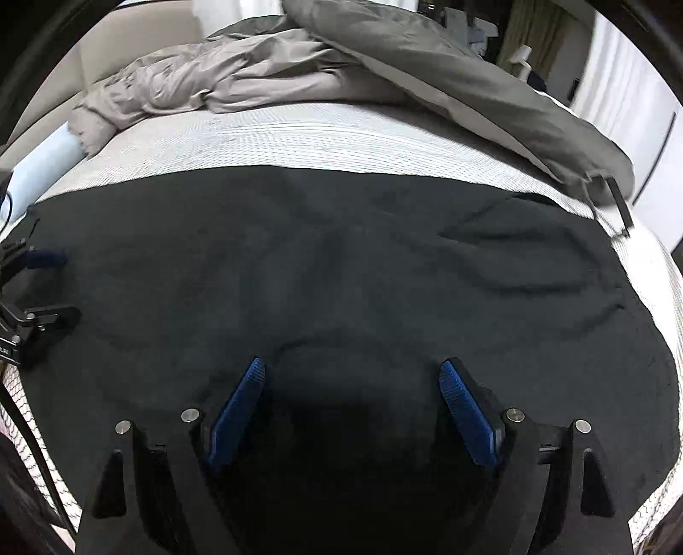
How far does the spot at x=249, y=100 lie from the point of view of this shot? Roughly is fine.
It's about 457 millimeters away.
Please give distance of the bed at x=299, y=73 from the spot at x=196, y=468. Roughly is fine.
The distance is about 684 millimeters.
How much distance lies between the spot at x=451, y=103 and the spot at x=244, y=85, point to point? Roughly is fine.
Best guess: 457 millimeters.
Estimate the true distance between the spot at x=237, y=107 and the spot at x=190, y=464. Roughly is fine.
About 672 millimeters.
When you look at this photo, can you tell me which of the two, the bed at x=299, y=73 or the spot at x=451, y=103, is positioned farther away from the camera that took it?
That's the bed at x=299, y=73.
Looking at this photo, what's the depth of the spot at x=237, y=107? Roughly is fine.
462 millimeters or so.
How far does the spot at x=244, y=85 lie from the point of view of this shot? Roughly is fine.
Its depth is about 430 millimeters.
